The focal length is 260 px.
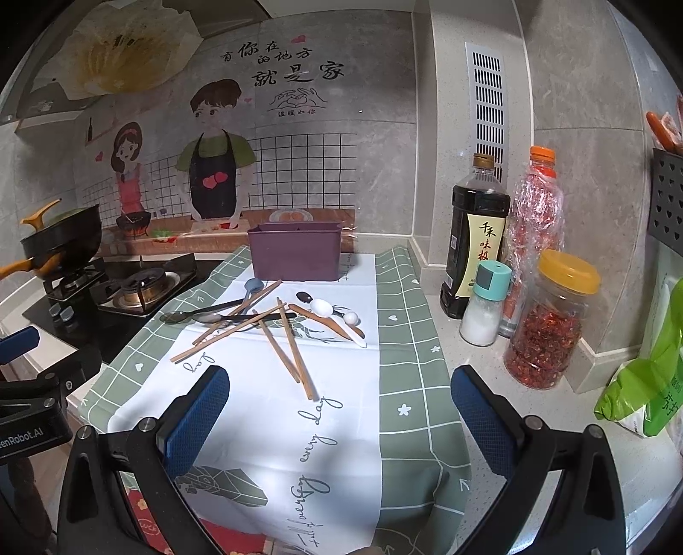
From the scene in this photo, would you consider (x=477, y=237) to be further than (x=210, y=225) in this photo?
No

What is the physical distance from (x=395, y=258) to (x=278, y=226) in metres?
0.273

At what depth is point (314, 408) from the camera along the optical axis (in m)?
0.257

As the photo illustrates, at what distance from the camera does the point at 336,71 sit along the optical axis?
472 millimetres

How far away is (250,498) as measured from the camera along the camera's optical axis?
0.507 feet

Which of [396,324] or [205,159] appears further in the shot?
[205,159]

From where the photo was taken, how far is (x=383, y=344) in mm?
349

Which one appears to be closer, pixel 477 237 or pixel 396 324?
pixel 477 237

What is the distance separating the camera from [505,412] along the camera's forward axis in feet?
0.223

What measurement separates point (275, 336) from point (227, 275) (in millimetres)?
263

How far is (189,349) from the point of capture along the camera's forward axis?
319 millimetres

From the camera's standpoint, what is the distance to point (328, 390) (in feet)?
0.919

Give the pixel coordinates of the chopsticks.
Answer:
[295, 349]

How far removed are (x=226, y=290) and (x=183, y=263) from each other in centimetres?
15.4

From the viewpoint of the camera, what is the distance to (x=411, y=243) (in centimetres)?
59.9

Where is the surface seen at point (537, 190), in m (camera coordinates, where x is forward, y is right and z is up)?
(0.259, 0.263, 0.133)

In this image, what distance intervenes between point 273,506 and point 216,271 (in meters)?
0.502

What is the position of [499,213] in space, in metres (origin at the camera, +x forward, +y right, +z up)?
(0.325, 0.234, 0.113)

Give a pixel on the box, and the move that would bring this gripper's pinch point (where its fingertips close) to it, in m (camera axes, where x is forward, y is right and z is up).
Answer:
(295, 252), offset (0.378, -0.090, 0.110)

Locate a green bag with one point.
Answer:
[649, 384]
